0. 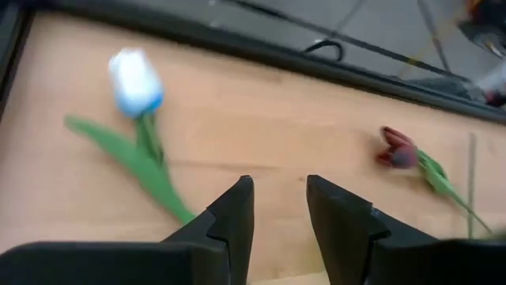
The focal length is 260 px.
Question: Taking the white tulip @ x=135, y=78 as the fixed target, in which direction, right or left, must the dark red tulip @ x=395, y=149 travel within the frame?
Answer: left

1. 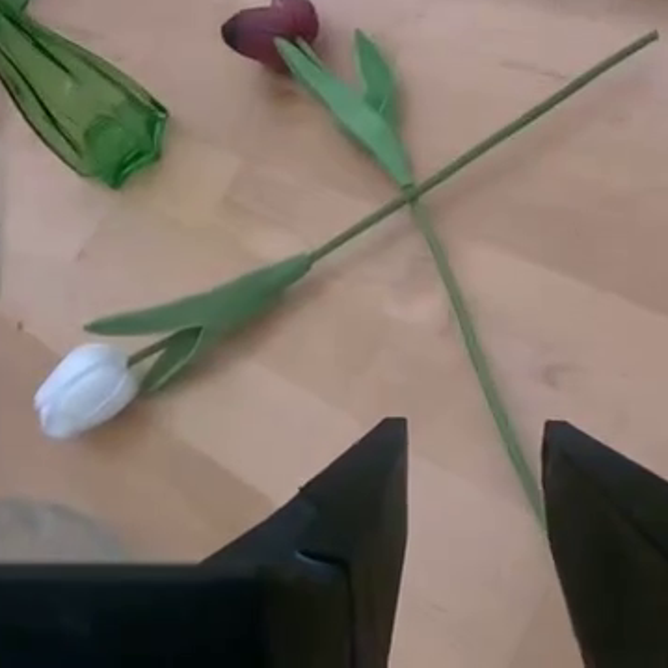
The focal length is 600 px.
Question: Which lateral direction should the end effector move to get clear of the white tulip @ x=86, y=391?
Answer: right

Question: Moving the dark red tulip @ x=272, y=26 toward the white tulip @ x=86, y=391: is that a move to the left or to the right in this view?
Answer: left

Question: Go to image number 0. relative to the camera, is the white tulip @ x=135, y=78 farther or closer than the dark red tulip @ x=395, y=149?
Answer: closer

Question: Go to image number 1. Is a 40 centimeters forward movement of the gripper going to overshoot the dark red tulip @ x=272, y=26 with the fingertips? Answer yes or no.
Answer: yes

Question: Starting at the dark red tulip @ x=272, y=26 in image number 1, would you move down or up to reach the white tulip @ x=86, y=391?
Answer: down

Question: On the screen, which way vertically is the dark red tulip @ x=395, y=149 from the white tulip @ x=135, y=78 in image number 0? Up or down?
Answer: down

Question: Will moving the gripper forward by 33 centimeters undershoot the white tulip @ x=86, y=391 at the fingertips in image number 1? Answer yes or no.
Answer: no

